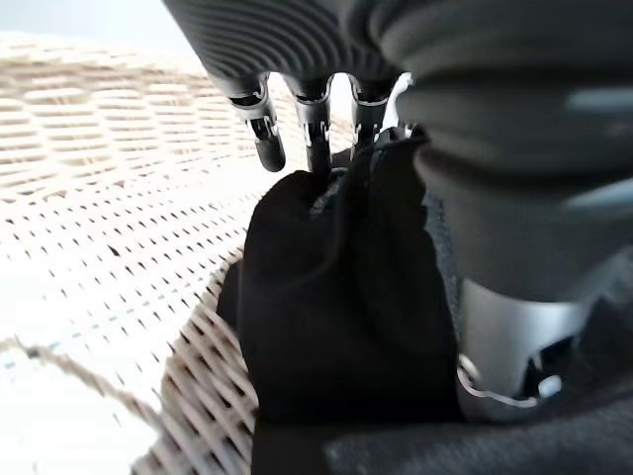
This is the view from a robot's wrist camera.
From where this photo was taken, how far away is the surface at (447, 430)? around 8.2 cm
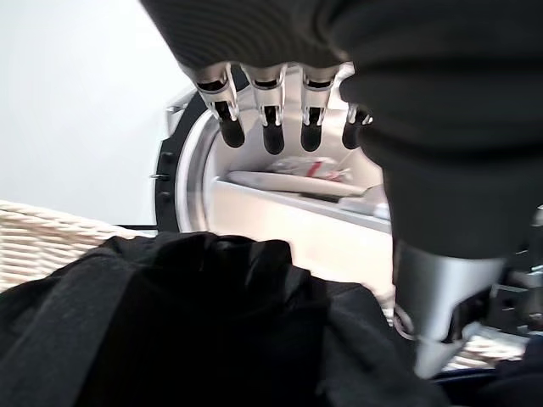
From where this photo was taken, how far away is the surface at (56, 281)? around 9.1 cm
